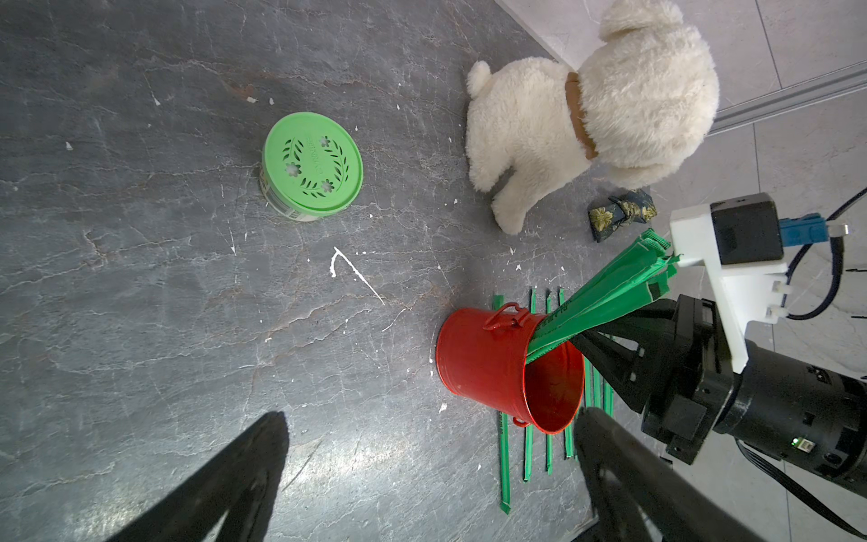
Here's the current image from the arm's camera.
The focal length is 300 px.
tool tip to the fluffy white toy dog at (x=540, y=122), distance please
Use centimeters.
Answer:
Roughly 30.1 centimeters
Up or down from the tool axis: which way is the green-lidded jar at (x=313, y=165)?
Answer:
Up
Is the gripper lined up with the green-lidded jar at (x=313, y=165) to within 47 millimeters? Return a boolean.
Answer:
False
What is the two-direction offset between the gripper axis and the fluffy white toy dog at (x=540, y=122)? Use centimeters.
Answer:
11.0 centimeters right / 6.5 centimeters up
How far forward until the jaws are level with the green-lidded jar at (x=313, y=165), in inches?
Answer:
Roughly 6.1 inches
